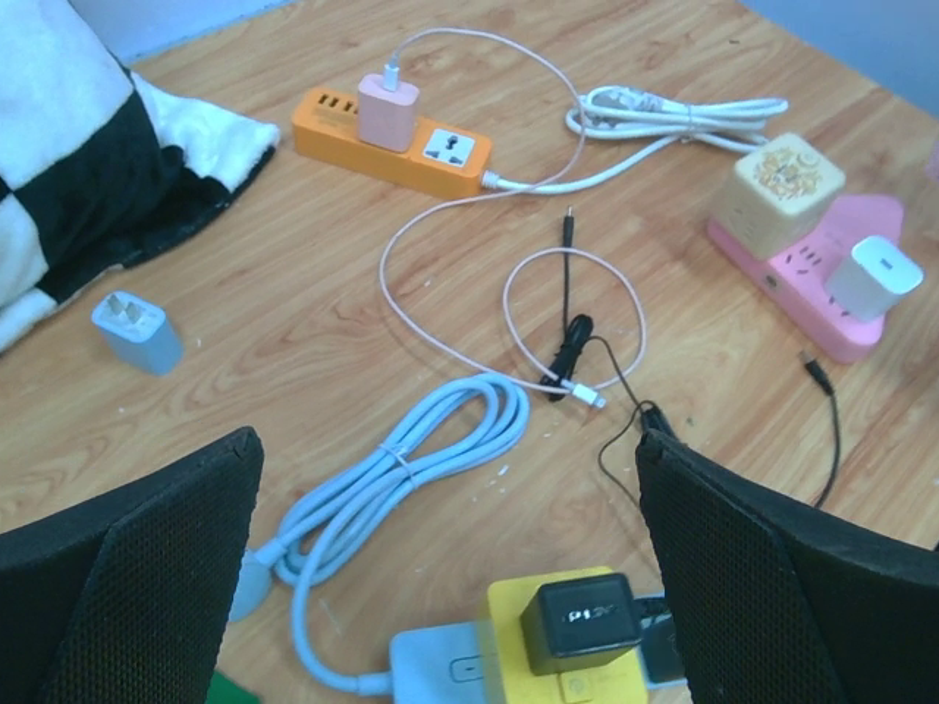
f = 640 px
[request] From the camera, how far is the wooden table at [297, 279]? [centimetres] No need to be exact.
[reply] 46 cm
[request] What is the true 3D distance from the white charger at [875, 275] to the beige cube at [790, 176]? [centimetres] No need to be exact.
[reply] 8 cm
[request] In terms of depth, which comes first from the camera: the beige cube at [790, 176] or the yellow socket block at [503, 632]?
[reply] the yellow socket block
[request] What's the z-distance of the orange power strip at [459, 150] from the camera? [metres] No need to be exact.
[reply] 0.49 m
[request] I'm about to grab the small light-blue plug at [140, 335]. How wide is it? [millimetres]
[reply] 60 mm
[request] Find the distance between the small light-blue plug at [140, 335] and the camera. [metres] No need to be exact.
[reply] 0.38 m
